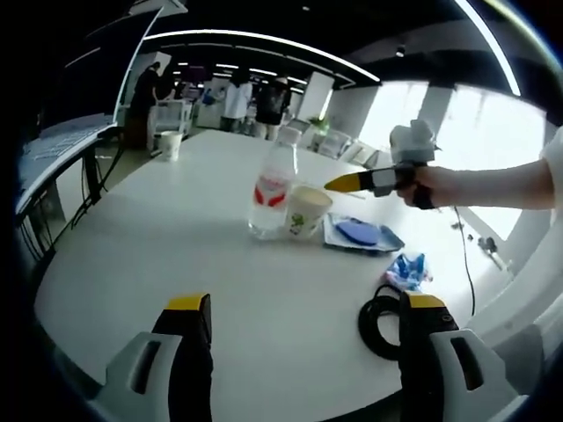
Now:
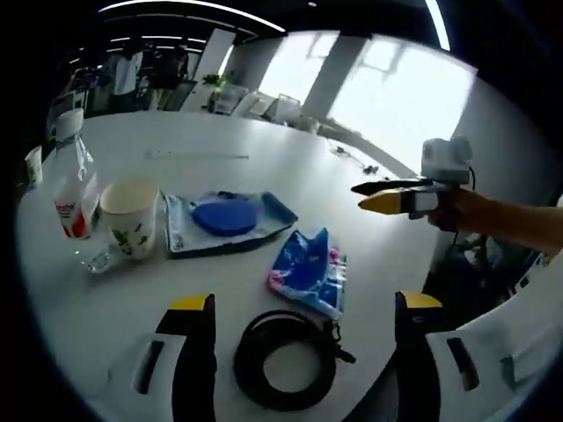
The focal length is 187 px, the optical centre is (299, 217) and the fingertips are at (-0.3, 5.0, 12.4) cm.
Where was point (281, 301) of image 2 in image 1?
[390, 289]
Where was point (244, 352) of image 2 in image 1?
[367, 310]
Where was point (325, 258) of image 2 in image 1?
[421, 271]
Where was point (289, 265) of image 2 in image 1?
[397, 272]
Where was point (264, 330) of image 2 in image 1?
[380, 300]
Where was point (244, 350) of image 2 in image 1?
[368, 309]
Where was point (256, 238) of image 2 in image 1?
[378, 250]
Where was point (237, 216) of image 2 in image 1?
[366, 235]
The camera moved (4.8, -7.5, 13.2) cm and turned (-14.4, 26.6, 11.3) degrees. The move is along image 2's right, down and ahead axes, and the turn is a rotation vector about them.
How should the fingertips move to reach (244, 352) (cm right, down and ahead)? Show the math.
Match in image 1: (367, 310)
Lens distortion: too large to triangulate
Estimated depth: about 14.1 cm
Right of the camera: about -5.4 cm
Down from the camera: about 13.1 cm
Offset = (right, down, depth) - fingertips = (-5.4, 13.1, 14.1) - (-0.3, 5.0, 12.4) = (-5.1, 8.1, 1.7) cm
Between the fingers? no
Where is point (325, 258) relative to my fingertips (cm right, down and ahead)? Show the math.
Match in image 1: (421, 271)
Lens distortion: too large to triangulate
Estimated depth: about 26.3 cm
Right of the camera: about 3.8 cm
Down from the camera: about 6.0 cm
Offset = (right, down, depth) - fingertips = (3.8, 6.0, 26.3) - (-0.3, 5.0, 12.4) = (4.1, 1.0, 13.9) cm
Between the fingers? no
